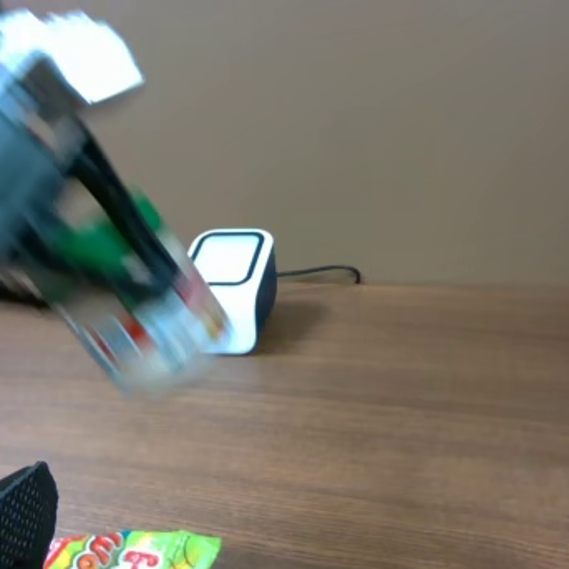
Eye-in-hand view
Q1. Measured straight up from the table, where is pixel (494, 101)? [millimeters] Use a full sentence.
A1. Measured up from the table, pixel (494, 101) is at 203 millimeters.

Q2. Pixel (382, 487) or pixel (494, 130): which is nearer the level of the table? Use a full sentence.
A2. The one that's lower is pixel (382, 487).

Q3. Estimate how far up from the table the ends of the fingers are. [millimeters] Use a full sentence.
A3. The tool tip's height over the table is 191 millimeters.

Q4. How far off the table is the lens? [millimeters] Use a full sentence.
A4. The lens's height over the table is 262 millimeters.

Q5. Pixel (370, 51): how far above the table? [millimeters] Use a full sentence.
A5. Relative to the table, the height of pixel (370, 51) is 257 millimeters.

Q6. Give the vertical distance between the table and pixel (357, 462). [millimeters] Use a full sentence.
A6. Relative to the table, the height of pixel (357, 462) is 0 millimeters.

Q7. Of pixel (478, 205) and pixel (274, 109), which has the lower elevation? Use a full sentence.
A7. The one that's lower is pixel (478, 205).

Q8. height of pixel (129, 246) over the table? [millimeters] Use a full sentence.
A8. Relative to the table, the height of pixel (129, 246) is 193 millimeters.

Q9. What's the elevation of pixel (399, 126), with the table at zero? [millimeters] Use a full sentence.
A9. Pixel (399, 126) is 183 millimeters above the table.

